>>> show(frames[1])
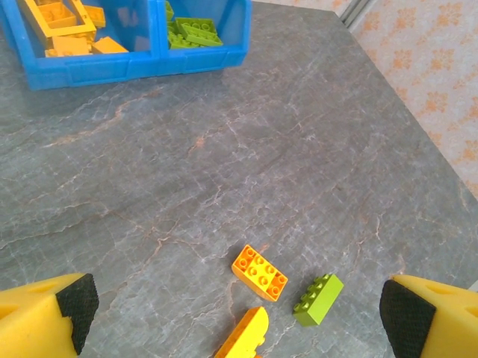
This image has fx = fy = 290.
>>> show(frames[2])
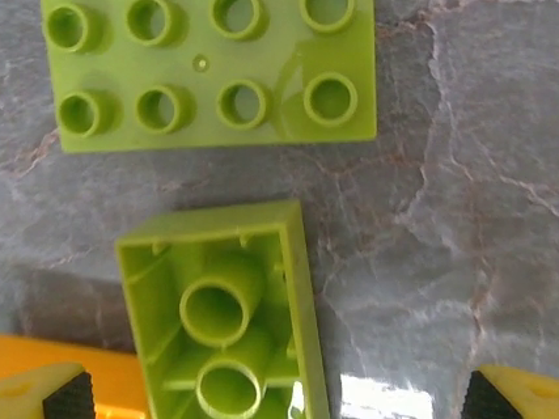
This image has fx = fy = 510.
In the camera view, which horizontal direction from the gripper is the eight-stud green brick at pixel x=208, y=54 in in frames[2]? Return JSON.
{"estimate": "left"}

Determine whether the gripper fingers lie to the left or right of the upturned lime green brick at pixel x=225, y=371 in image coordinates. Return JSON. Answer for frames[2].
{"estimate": "right"}

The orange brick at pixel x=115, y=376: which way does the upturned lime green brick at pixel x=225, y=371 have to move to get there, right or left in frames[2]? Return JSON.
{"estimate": "left"}

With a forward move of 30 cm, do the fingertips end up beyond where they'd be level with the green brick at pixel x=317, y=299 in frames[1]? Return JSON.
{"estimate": true}

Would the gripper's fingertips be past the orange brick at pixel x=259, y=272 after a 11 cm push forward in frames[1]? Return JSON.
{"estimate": false}

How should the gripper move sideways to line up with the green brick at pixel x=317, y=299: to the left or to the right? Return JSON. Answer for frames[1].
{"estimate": "right"}

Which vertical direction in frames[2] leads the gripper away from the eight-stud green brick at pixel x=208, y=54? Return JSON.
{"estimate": "down"}

